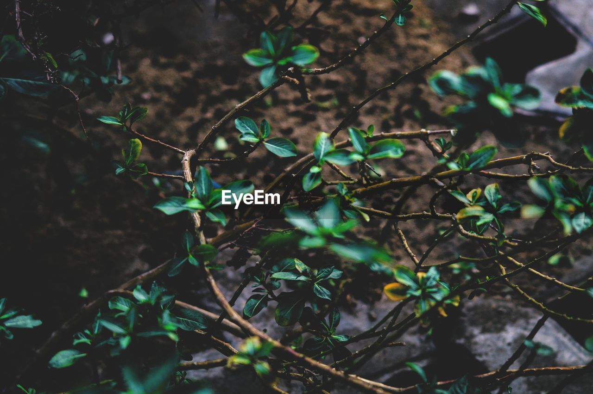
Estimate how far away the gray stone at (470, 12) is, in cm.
156.4
